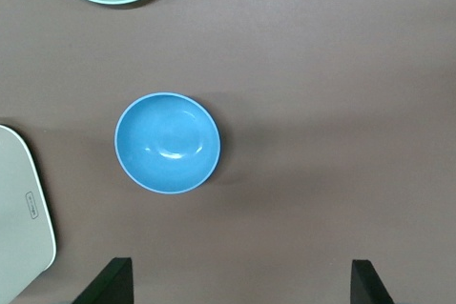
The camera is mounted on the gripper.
Input: Does the blue bowl at (167, 135) measure wider than 30 cm across? Return a boolean.
Output: False
